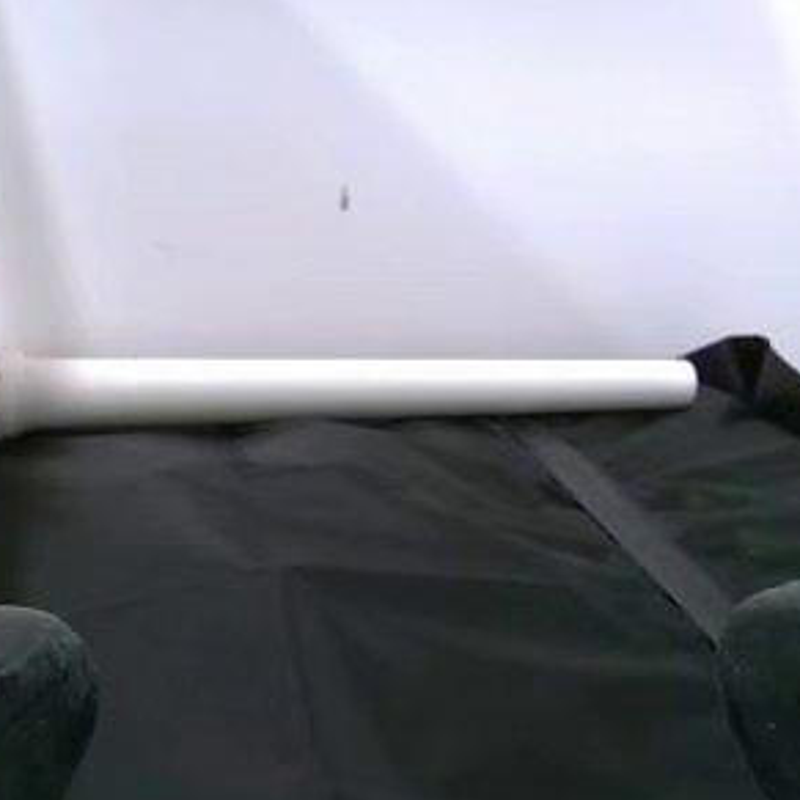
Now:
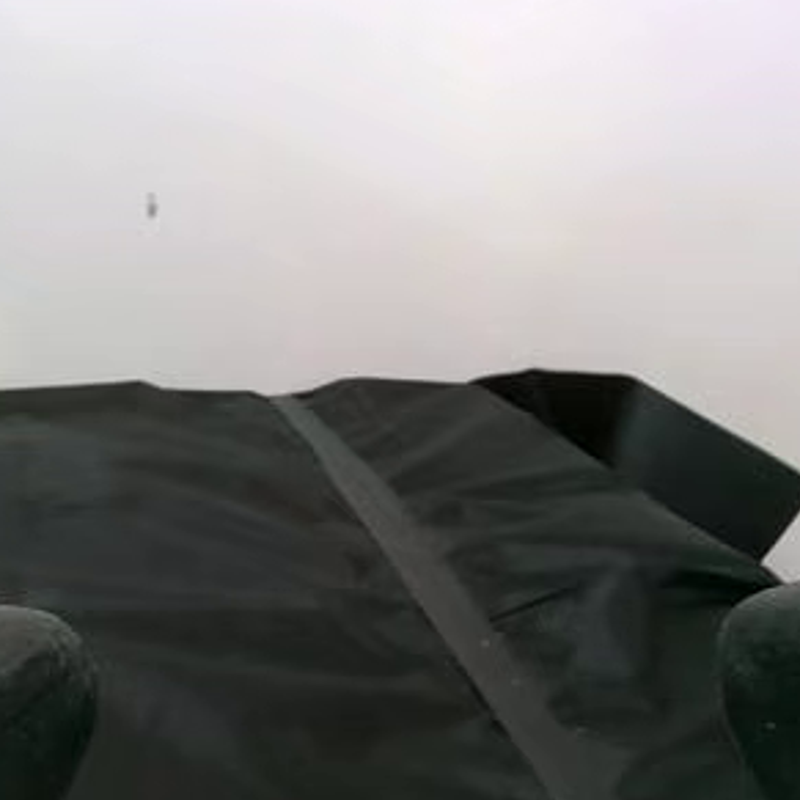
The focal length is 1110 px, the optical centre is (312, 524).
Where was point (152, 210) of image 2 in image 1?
[345, 201]
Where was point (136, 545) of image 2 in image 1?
[361, 527]
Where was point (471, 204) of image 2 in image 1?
[667, 186]
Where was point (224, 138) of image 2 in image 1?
[418, 125]
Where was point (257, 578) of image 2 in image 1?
[491, 559]
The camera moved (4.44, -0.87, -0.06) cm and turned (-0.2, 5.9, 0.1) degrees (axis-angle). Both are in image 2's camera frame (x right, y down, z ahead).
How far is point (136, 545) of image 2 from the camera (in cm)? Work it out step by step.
Match in image 1: (361, 527)
Lens distortion: small
Without the rotation = (361, 527) rotated by (0.2, -5.9, -0.1) degrees = (247, 523)
Shift in x = 247 - 136 = 111 px
Pixels from centre = 247 - 312 = -65 px
Depth = (focal length * move right - pixels from centre * move ahead) / shift = (1110 * 4.44 - (-65) * (-0.06)) / 111 = (4928.4 - 3.9) / 111 = 4924.5 / 111 = 44.4 cm
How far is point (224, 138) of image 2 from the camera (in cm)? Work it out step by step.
Match in image 1: (418, 125)
Lens distortion: small
Without the rotation = (418, 125) rotated by (0.2, -5.9, -0.1) degrees = (303, 122)
Shift in x = 303 - 224 = 79 px
Pixels from centre = 303 - 312 = -9 px
Depth = (focal length * move right - pixels from centre * move ahead) / shift = (1110 * 4.44 - (-9) * (-0.06)) / 79 = (4928.4 - 0.54) / 79 = 4927.86 / 79 = 62.4 cm
